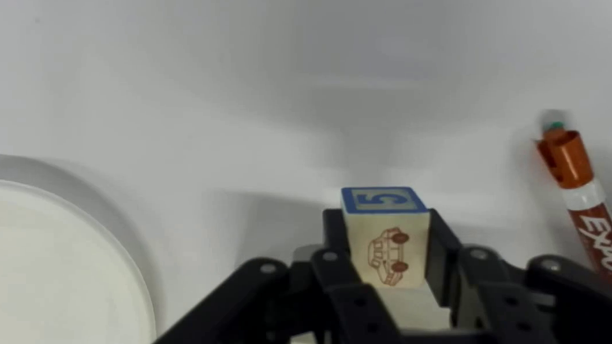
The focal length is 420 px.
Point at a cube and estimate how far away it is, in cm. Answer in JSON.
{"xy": [389, 253], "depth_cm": 14.9}
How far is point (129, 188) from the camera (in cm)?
20.7
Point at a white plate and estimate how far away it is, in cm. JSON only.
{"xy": [32, 282], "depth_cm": 21.7}
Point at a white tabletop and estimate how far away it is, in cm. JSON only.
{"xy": [176, 86], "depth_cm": 19.6}
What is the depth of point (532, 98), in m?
0.20
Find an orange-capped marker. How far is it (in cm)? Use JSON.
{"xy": [600, 232], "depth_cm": 19.7}
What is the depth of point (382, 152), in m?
0.20
